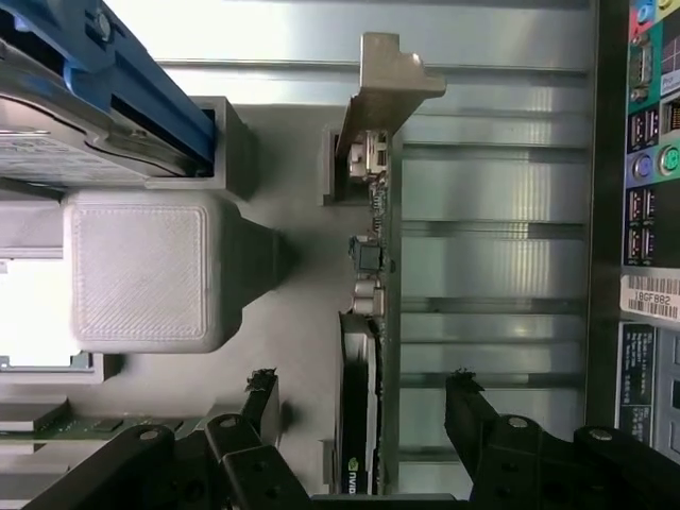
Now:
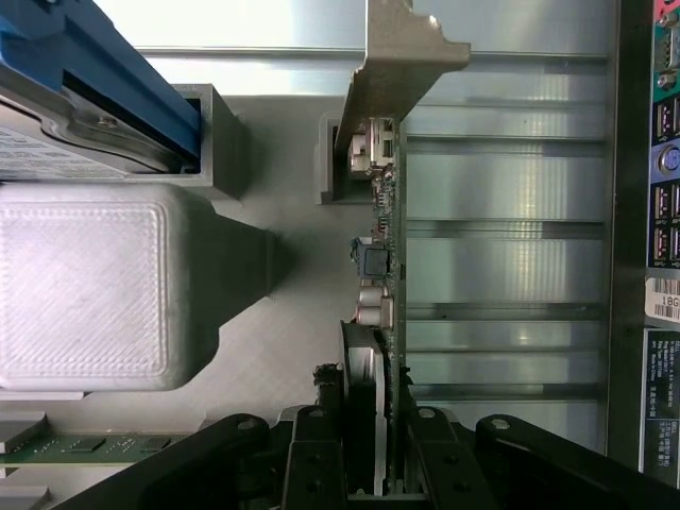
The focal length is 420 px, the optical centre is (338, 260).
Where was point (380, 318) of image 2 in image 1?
[373, 307]
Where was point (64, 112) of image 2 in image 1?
[106, 126]
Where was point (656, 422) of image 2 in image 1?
[630, 408]
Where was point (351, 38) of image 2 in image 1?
[347, 52]
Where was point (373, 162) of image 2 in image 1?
[368, 169]
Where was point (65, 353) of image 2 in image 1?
[127, 321]
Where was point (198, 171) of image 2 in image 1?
[211, 175]
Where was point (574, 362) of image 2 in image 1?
[556, 353]
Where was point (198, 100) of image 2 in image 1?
[212, 111]
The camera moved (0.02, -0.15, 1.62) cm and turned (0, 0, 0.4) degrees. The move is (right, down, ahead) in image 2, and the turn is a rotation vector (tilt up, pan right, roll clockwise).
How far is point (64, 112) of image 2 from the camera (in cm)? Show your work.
In image 1: (106, 126)
Lens distortion: small
Corrected for the turn = (106, 126) rotated by (0, 0, -0.4) degrees = (105, 128)
Disparity in x = 105 - 64 = 41 px
Pixels from centre = 105 - 338 = -233 px
Depth = (focal length · move right - pixels from centre · move ahead) / disparity = (420 · 0.02 - (-233) · 1.62) / 41 = (8.4 - (-377.46)) / 41 = 385.86 / 41 = 9.4 cm
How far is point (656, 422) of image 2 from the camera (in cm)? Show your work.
In image 1: (630, 408)
Lens distortion: small
Corrected for the turn = (630, 408) rotated by (0, 0, -0.4) degrees = (631, 406)
Disparity in x = 631 - 656 = -25 px
Pixels from centre = 631 - 338 = 293 px
Depth = (focal length · move right - pixels from centre · move ahead) / disparity = (420 · 0.02 - 293 · 1.62) / (-25) = (8.4 - 474.66) / (-25) = -466.26 / (-25) = 18.7 cm
